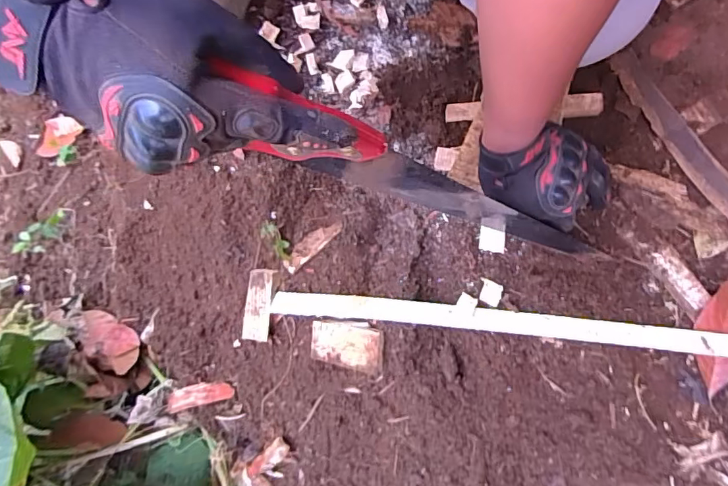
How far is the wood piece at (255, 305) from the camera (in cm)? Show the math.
Opposite edges: (261, 269), (254, 342)
Physical span ≈ 9.5 cm
Span in the image = √((261 - 254)² + (342 - 269)²) = 73 px
Focal length ≈ 480 px
Distance = focal length × physical span / span in the image = 480 × 9.5 / 73 = 62.5 cm
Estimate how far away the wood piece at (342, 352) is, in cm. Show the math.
Opposite edges: (310, 349), (383, 349)
Physical span ≈ 8.8 cm
Span in the image = 383 - 310 = 73 px
Distance = focal length × physical span / span in the image = 480 × 8.8 / 73 = 57.9 cm
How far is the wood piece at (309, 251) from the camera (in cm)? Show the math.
Opposite edges: (285, 268), (339, 222)
Physical span ≈ 9.0 cm
Span in the image = √((339 - 285)² + (268 - 222)²) = 71 px
Distance = focal length × physical span / span in the image = 480 × 9.0 / 71 = 60.8 cm
